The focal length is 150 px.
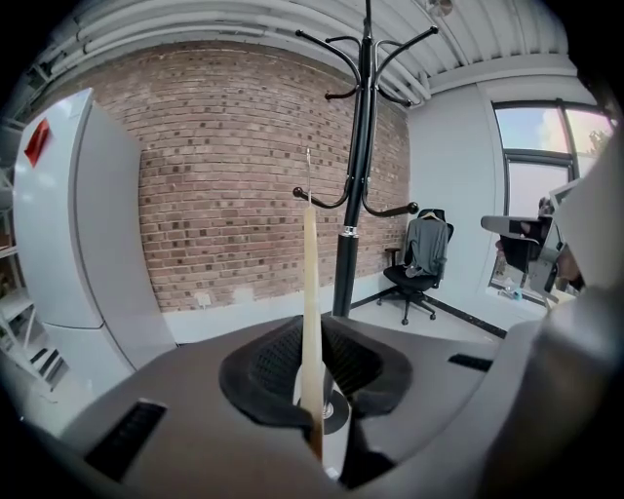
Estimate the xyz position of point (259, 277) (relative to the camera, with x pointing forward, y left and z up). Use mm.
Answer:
(1029, 384, -214)

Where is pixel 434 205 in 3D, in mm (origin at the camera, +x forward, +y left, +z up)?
(1398, -1432, 506)

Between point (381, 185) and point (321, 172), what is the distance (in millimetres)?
736

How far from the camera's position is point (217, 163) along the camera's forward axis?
73.0cm

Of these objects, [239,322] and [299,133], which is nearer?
[299,133]

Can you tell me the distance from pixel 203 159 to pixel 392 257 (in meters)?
1.92

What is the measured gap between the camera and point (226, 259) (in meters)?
0.89

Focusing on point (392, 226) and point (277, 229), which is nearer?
point (277, 229)

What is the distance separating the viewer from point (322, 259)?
1255mm

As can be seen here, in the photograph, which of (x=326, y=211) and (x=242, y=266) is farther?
(x=326, y=211)

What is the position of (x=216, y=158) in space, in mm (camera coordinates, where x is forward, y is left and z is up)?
(719, 581, 548)

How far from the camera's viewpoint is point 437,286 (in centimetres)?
115.9

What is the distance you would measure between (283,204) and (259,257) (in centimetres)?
41.1

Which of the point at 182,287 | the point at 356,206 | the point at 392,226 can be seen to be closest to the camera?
the point at 356,206

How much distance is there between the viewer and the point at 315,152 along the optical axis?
3.284ft

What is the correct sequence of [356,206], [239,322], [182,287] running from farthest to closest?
[239,322], [182,287], [356,206]

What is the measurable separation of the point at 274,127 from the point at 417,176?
1.74 m

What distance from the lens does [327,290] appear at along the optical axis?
4.392ft

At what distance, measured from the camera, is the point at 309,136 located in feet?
3.11

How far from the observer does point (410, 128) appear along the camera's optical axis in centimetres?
142.8

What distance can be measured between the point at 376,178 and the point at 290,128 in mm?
953

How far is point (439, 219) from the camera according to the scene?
1230mm

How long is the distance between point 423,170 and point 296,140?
159.2cm
